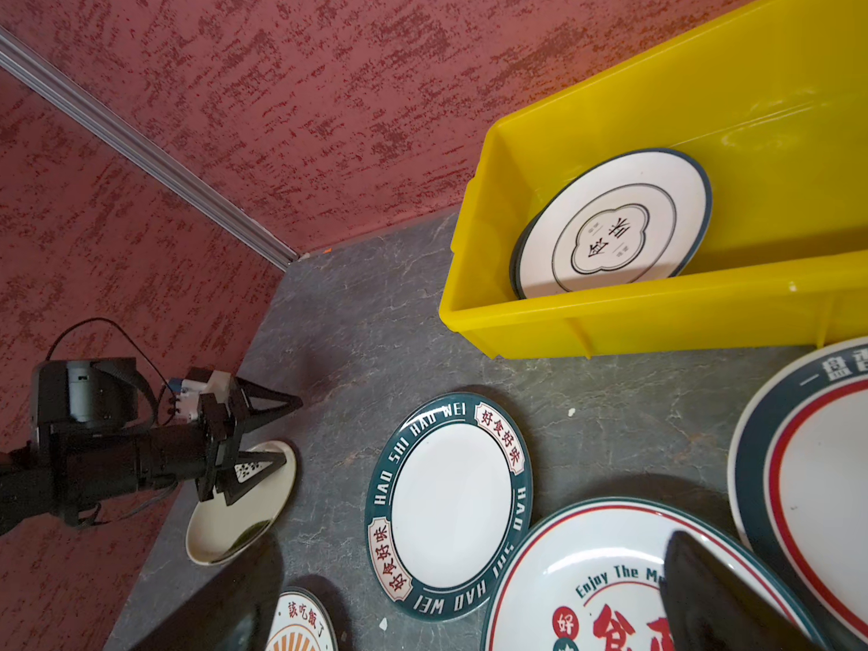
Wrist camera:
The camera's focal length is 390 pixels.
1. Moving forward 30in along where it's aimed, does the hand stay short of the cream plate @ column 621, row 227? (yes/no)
no
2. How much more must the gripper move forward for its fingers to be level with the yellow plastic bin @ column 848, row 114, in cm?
I'd say 29.7cm.
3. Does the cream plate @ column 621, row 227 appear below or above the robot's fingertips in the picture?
In the picture, the cream plate @ column 621, row 227 is above the robot's fingertips.
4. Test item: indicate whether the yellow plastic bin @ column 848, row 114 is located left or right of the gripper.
The yellow plastic bin @ column 848, row 114? right.
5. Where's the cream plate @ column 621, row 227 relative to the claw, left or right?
The cream plate @ column 621, row 227? right.
